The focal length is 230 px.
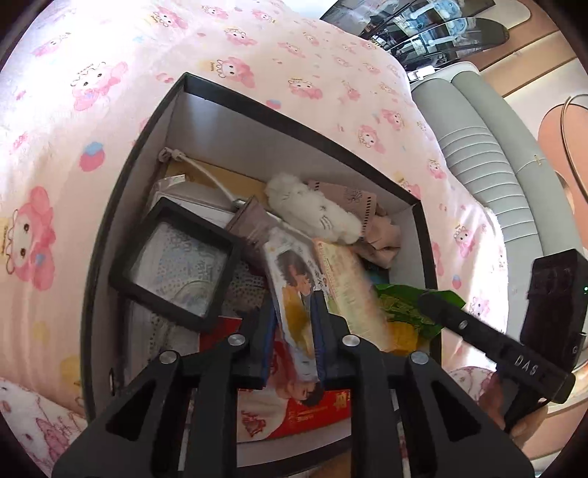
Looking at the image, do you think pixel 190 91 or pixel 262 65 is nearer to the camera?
pixel 190 91

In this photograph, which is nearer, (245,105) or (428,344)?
(245,105)

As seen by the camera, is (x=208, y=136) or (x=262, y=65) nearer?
(x=208, y=136)

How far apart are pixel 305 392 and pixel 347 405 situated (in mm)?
47

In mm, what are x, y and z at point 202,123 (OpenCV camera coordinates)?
(-74, -98, 161)

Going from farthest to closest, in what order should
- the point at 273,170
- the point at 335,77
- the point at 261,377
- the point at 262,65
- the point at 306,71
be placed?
the point at 335,77 > the point at 306,71 > the point at 262,65 > the point at 273,170 > the point at 261,377

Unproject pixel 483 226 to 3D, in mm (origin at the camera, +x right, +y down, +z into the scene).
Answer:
(502, -39, 436)

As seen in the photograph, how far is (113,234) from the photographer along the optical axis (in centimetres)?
9.6

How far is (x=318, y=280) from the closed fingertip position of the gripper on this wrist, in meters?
0.042

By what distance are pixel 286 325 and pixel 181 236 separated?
0.309 feet

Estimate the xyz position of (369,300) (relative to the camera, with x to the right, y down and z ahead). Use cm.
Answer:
(7.3, 5.6, 19.9)

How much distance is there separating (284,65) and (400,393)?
21.21 inches

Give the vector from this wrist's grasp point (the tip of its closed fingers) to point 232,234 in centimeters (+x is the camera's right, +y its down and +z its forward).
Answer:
(-4.0, -3.9, 2.4)

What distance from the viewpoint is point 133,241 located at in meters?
0.118

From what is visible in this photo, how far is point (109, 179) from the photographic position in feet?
0.483

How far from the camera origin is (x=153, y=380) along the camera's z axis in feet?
0.176

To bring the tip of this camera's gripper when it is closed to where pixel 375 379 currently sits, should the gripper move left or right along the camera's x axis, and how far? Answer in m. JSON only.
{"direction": "right", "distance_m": 0.026}

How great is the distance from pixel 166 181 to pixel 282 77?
0.336 m

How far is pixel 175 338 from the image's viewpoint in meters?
0.124

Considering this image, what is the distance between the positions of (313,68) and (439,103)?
79.5cm

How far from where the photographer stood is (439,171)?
0.502m

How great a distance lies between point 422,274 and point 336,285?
0.440 feet

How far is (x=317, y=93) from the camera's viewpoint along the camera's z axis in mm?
394

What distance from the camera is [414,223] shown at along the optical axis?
262mm

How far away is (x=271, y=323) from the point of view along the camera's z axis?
0.093m

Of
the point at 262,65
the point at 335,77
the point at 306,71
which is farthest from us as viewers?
the point at 335,77

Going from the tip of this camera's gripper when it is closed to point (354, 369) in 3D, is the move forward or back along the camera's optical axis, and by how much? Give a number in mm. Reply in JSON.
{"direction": "back", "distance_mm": 63}
